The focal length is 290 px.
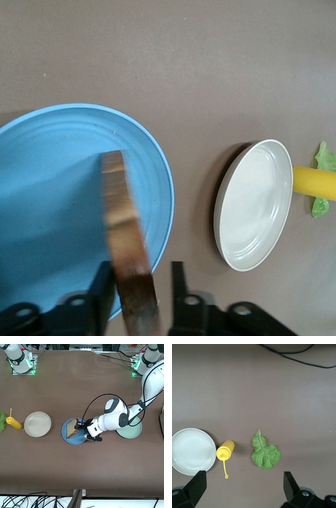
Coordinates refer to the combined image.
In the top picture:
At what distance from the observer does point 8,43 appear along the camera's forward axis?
0.200 m

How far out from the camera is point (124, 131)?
26.2cm

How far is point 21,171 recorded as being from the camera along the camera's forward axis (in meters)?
0.214

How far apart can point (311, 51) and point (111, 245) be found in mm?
525

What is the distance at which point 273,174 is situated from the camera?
477mm

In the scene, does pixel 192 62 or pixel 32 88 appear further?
pixel 192 62

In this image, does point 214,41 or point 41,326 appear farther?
point 214,41

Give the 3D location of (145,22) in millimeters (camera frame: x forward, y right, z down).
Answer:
(275, -21, -138)

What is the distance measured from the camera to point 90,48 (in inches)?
9.51

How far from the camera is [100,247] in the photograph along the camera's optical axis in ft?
0.891

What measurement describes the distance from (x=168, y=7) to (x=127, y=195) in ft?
0.690

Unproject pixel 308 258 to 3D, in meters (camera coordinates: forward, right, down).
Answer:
(0.703, 0.337, 0.217)

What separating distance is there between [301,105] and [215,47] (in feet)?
0.870

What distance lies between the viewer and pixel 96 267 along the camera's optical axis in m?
0.272

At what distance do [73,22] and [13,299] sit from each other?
0.733ft

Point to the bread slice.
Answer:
(124, 232)

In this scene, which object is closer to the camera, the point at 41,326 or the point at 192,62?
the point at 41,326

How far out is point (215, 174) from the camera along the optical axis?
39.1 cm
